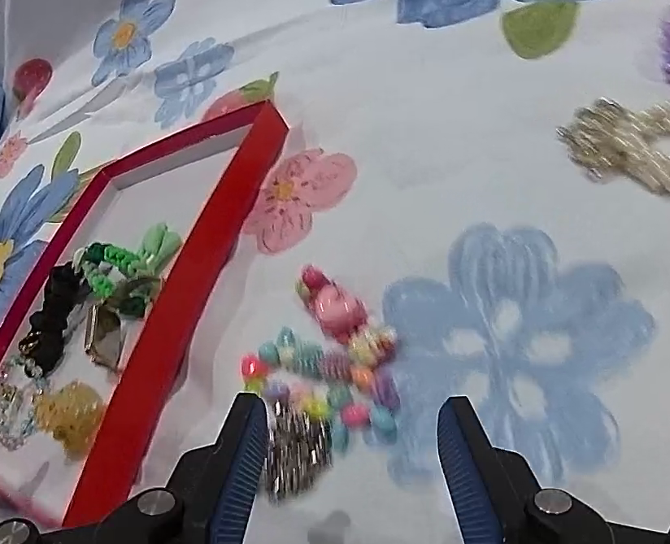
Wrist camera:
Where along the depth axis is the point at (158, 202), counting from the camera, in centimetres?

36.8 centimetres or so.

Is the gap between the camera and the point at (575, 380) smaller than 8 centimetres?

nope

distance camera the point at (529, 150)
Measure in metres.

Somewhere near 0.221 metres.

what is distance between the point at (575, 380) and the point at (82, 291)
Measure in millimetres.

The distance is about 323 millimetres.

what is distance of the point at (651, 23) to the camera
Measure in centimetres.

Roughly 23.3 centimetres from the viewpoint.

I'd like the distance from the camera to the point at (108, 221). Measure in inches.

The depth is 15.8 inches.

